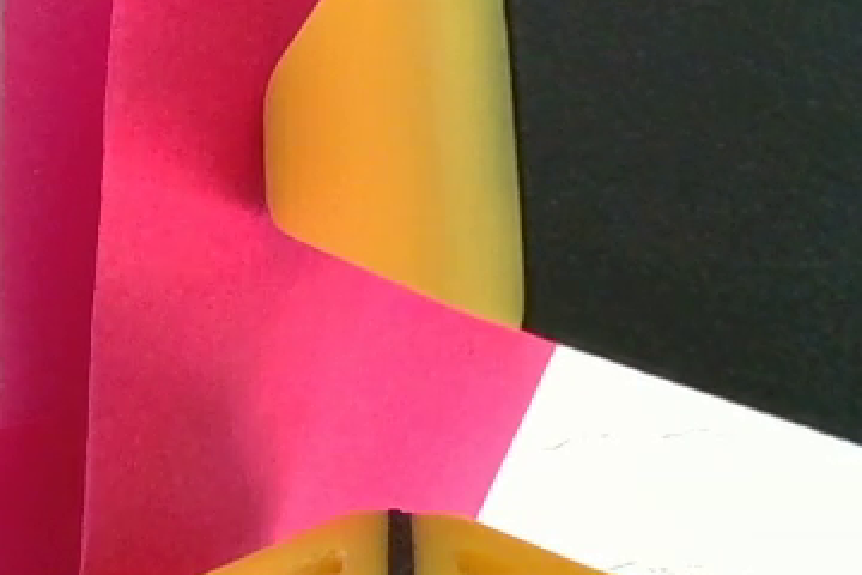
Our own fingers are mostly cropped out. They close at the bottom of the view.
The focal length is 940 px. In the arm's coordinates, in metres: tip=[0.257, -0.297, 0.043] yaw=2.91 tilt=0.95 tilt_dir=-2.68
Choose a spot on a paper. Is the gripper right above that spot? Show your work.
Paper: pixel (276, 394)
Where the gripper would land: (243, 521)
Gap right in the image: about 0.004 m
Gap up in the image: about 0.014 m
Image right, in the arm's axes = (cos(yaw), sin(yaw)) = (cos(2.91), sin(2.91)) = (-0.973, 0.230)
Image up, in the arm's axes = (-sin(yaw), cos(yaw)) = (-0.230, -0.973)
Move = gap right * image right + gap up * image up = 0.004 * (-0.973, 0.230) + 0.014 * (-0.230, -0.973) = (-0.007, -0.013) m
Goal = tip + move = (0.257, -0.297) + (-0.007, -0.013) = (0.250, -0.310) m
Length of the move = sqrt((-0.007)^2 + (-0.013)^2) = 0.015 m
Lined up (within 0.02 m)? 0.015 < 0.02, so yes
